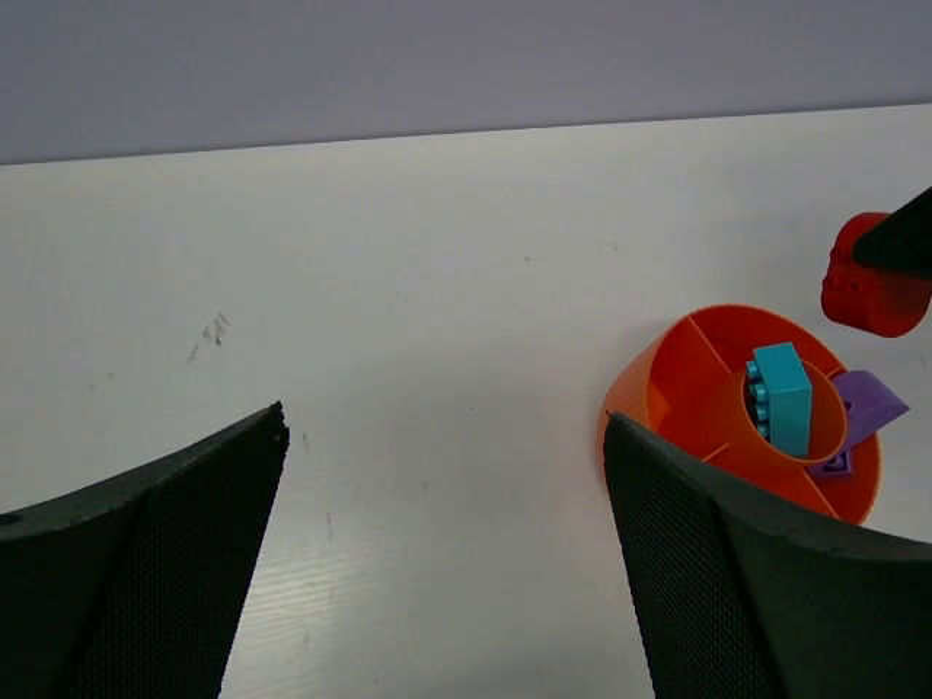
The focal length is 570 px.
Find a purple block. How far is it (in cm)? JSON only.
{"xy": [871, 401], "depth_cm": 31.5}
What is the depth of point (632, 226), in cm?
49.8
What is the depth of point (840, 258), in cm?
29.7
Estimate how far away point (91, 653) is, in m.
0.07
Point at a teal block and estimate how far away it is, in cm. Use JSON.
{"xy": [787, 396], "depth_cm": 27.6}
